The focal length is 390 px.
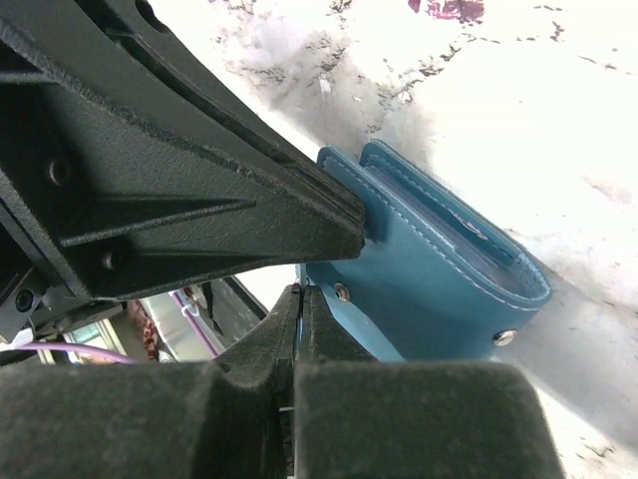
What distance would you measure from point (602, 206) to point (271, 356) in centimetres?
7.9

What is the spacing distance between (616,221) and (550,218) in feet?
0.045

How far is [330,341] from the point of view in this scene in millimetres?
90

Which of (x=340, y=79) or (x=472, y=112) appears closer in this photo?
(x=472, y=112)

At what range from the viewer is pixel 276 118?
16.8 cm

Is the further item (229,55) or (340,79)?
(229,55)

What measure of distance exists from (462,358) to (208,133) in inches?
3.61

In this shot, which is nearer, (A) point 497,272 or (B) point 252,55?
(A) point 497,272

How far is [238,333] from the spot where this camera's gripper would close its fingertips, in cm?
24.4

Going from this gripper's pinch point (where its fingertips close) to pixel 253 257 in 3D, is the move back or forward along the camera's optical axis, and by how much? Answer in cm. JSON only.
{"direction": "back", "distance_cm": 3.2}

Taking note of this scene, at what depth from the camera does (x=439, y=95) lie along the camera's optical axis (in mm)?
104

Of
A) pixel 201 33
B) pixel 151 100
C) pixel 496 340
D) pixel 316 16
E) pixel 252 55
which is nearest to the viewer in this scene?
pixel 151 100

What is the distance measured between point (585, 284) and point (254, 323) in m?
0.264

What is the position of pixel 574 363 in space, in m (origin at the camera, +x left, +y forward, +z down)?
(-0.070, 0.107, 0.034)

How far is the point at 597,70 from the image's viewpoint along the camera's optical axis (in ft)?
0.247

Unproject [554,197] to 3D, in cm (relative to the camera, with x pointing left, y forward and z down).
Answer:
(-5.5, 9.2, -1.1)

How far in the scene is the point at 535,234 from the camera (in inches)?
3.92

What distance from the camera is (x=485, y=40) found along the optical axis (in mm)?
88

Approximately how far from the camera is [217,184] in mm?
100

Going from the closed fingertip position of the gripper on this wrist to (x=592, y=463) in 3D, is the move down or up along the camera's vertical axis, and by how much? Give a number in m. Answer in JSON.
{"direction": "down", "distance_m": 0.047}

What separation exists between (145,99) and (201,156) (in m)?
0.016

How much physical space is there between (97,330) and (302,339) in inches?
113.86

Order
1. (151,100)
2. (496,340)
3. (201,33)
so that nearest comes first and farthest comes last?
1. (151,100)
2. (496,340)
3. (201,33)

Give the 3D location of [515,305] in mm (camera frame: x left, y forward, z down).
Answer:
(-46, 93, 15)

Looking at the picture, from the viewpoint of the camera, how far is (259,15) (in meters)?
0.147

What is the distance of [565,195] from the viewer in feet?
0.294

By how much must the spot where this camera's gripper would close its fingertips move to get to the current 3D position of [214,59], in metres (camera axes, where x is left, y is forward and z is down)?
(0.046, 0.037, -0.107)
